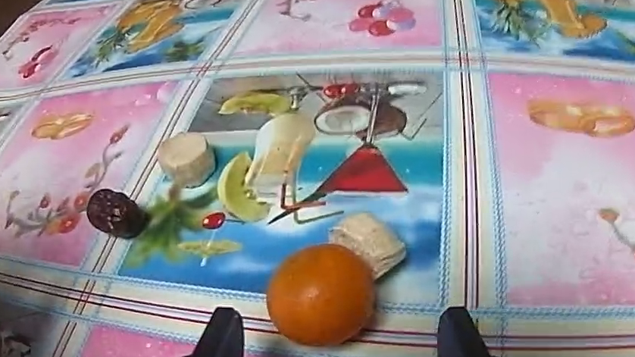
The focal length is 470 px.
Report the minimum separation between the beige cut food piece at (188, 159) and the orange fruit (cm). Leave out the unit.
8

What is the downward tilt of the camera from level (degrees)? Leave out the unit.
45

